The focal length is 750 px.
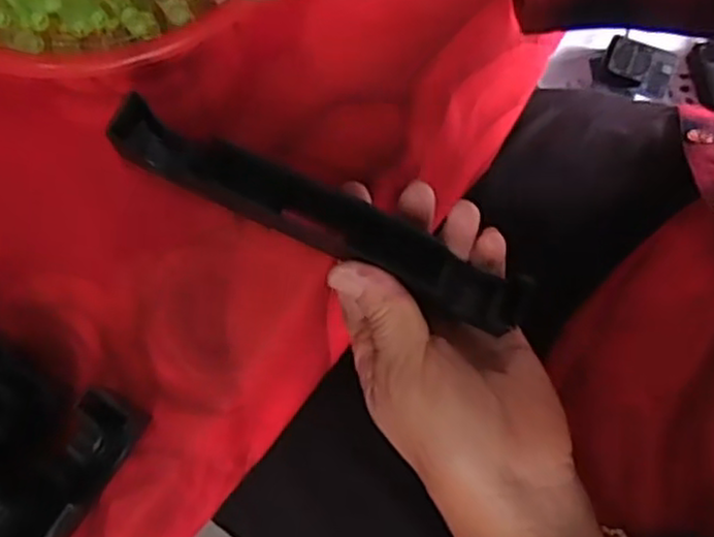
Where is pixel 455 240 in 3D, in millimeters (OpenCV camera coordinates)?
(45, -13, 340)

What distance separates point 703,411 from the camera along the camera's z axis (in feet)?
1.00

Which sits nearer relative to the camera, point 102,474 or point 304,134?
point 102,474

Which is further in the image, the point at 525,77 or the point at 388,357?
the point at 525,77

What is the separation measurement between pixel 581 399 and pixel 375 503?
0.382 feet

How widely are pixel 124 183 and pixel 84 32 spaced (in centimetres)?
7.7

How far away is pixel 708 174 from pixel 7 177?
35.8 cm

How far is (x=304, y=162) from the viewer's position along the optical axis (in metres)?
0.38

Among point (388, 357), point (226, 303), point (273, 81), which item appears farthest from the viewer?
point (273, 81)

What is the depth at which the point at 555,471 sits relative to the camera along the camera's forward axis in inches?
11.78

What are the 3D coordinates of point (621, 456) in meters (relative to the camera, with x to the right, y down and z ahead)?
(0.114, 0.081, 0.325)

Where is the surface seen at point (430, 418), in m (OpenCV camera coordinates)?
(0.029, 0.060, 0.301)

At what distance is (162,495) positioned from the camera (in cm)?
34.9

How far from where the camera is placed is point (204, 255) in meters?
0.36

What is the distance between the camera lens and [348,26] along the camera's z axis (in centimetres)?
39.1

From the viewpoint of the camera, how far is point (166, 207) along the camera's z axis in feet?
1.22

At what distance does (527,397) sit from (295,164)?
16.2 cm

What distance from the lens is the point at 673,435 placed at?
0.31 metres

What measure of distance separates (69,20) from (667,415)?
335 mm

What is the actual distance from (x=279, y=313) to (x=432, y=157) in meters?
0.11

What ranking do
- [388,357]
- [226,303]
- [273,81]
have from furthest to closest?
1. [273,81]
2. [226,303]
3. [388,357]

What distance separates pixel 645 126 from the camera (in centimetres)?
43.6
